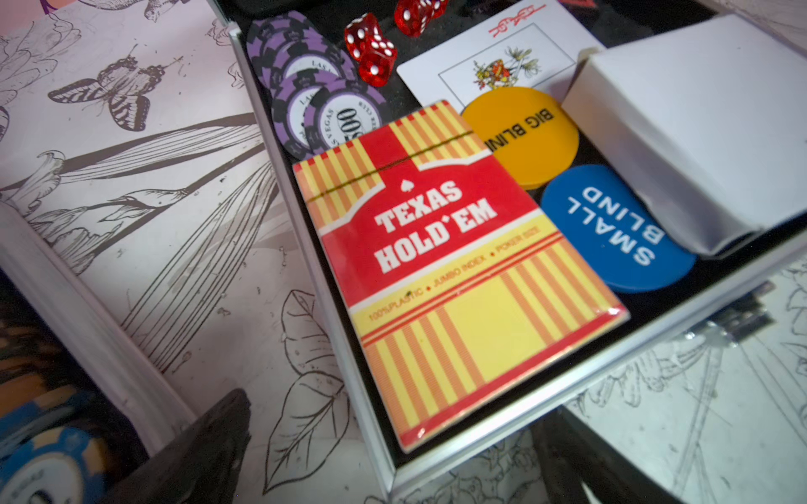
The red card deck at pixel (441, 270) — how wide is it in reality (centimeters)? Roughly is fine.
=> It measures about 6 cm.
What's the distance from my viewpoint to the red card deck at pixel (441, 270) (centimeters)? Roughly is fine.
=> 8 cm, roughly.
